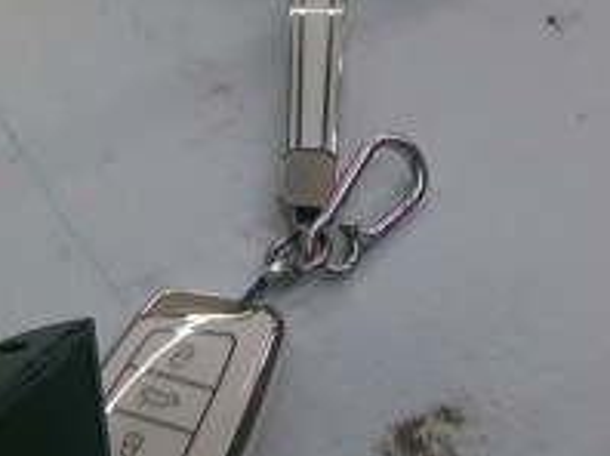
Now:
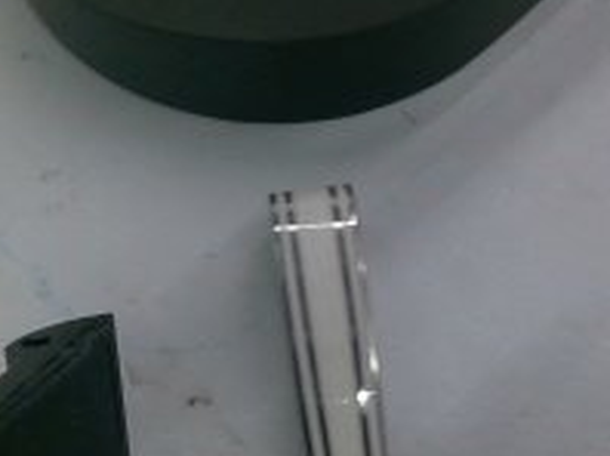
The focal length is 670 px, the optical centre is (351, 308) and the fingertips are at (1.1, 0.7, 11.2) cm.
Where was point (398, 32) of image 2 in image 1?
out of view
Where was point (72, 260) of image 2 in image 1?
[158, 10]
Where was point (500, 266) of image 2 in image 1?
[445, 51]
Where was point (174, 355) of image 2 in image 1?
[212, 66]
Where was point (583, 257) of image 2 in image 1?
[505, 54]
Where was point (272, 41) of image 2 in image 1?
out of view
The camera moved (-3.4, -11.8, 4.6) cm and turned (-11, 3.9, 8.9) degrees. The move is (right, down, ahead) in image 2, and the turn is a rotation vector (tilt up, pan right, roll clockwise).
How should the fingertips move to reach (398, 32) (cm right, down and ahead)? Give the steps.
Match in image 1: out of view, so can't triangulate
Estimated depth ≈ 14.2 cm
Right of the camera = (x - centre x) · depth / focal length = (398 - 351) · 14.2 / 670 = 1.0 cm
Down from the camera = (y - centre y) · depth / focal length = (32 - 308) · 14.2 / 670 = -5.8 cm
From the fingertips = (right, down, depth) - fingertips = (1.0, -5.8, 14.2) - (1.1, 0.7, 11.2) = (-0.1, -6.5, 3.0) cm
Between the fingers? no
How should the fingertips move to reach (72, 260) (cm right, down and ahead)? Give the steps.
Match in image 1: (158, 10)
Lens distortion: small
With the camera's turn undone = (158, 10) rotated by (11, -3.9, -8.9) degrees = (21, -127)
Disparity in y = -127 - 260 = -387 px
Pixels from centre = -127 - 308 = -435 px
Depth = (focal length · move down - pixels from centre · move ahead) / disparity = (670 · (-11.8) - (-435) · 4.6) / (-387) = (-7906 - (-2001)) / (-387) = -5905 / (-387) = 15.3 cm
Right of the camera = (x - centre x) · depth / focal length = (72 - 351) · 15.3 / 670 = -6.4 cm
Down from the camera = (y - centre y) · depth / focal length = (260 - 308) · 15.3 / 670 = -1.1 cm
From the fingertips = (right, down, depth) - fingertips = (-6.4, -1.1, 15.3) - (1.1, 0.7, 11.2) = (-7.5, -1.8, 4.1) cm
Between the fingers? no
